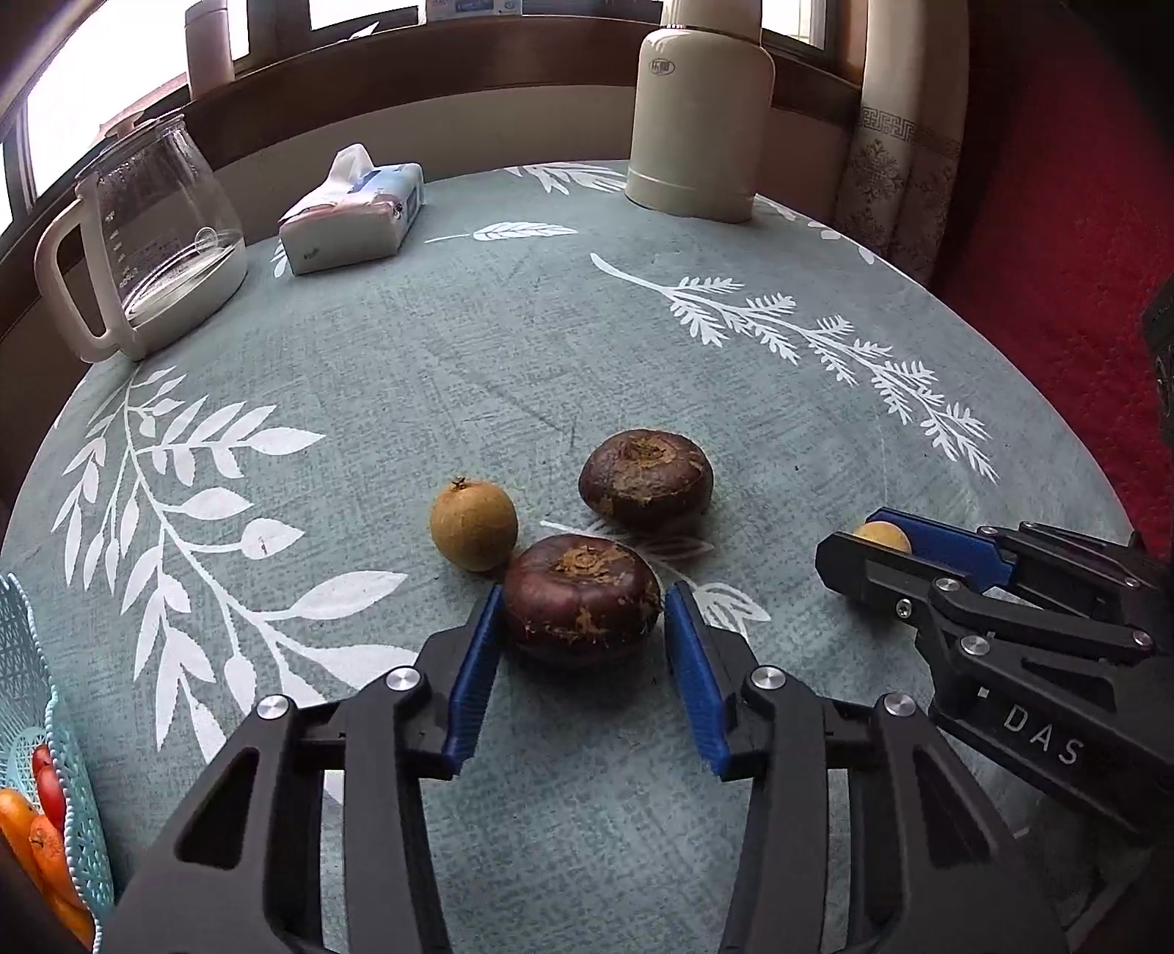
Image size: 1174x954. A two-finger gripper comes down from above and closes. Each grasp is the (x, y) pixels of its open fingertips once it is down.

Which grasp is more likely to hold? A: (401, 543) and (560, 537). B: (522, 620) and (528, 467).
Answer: A

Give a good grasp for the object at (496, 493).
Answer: [[405, 560], [550, 514]]

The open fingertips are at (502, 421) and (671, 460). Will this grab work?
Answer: No

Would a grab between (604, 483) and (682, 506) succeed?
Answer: No

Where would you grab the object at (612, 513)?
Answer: [[550, 473], [735, 516]]

